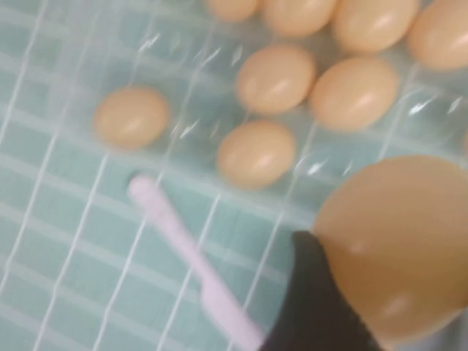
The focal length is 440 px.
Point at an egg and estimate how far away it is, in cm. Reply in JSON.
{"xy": [257, 153], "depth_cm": 27.7}
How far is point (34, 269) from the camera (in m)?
0.36
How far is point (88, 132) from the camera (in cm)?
35.4
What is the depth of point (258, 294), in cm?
31.5
